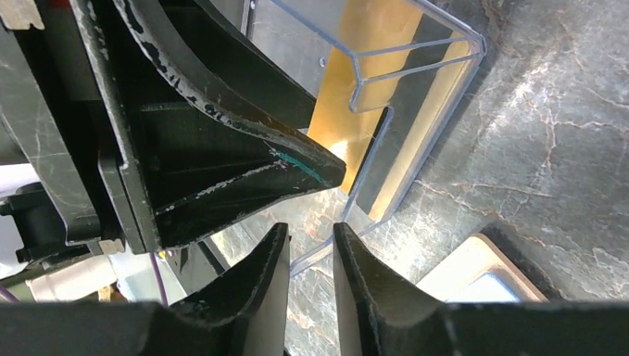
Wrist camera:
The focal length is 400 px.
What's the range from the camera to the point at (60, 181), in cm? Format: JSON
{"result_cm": 11.0}

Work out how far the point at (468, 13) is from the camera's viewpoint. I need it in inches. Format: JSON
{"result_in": 5.2}

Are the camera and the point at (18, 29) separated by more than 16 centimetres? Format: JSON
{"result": false}

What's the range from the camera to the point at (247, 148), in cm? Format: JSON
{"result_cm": 13.8}

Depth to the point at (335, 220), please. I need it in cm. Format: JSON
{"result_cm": 22.3}

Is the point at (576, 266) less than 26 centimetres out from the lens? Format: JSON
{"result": true}

